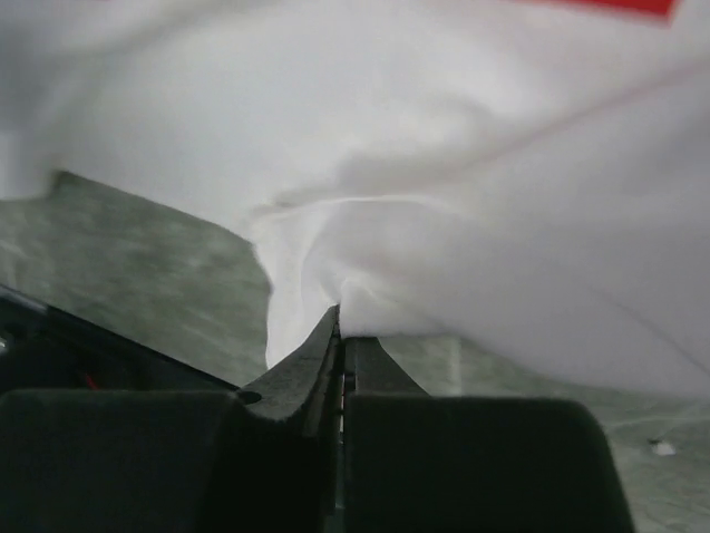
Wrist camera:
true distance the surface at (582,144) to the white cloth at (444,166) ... 4.9cm
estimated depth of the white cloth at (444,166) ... 16.9cm
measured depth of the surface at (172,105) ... 21.8cm
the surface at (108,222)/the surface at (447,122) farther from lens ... the surface at (108,222)
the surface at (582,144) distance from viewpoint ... 14.4cm
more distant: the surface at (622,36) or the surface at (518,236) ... the surface at (518,236)
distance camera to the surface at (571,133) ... 14.4cm
